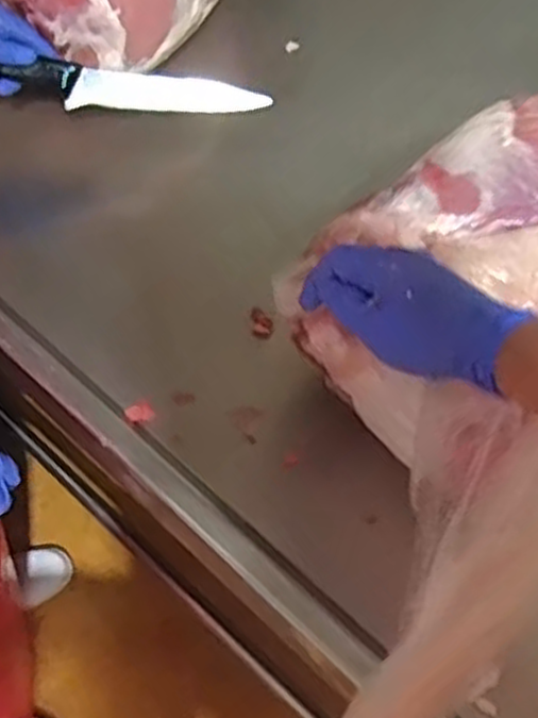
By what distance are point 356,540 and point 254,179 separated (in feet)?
1.462

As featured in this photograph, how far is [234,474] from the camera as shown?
744mm

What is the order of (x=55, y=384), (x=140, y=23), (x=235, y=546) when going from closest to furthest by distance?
(x=235, y=546) → (x=55, y=384) → (x=140, y=23)

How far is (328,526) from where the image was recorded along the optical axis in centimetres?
72.3

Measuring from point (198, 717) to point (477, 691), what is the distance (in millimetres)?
829

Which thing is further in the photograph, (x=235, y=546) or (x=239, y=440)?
(x=239, y=440)

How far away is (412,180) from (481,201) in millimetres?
66

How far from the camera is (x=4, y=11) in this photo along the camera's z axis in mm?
858

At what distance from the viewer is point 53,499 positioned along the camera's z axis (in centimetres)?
148.8

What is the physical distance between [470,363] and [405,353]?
0.142 feet

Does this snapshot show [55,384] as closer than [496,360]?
No

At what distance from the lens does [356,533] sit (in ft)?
2.363

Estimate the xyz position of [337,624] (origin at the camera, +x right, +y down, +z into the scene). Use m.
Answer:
(0.054, 0.211, 0.655)

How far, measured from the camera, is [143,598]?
1500 millimetres

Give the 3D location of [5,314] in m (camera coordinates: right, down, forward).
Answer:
(-0.260, -0.044, 0.813)

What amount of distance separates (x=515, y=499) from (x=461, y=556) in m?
0.053

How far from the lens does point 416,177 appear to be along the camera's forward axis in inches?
27.60

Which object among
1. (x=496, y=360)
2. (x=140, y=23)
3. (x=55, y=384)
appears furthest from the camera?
(x=140, y=23)

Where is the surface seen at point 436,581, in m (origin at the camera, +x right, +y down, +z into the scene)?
(0.098, 0.131, 0.489)

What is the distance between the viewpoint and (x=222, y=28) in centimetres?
104.0

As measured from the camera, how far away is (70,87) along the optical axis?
891 millimetres

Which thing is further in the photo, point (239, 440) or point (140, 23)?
point (140, 23)

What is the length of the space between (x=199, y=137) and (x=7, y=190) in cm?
23.2
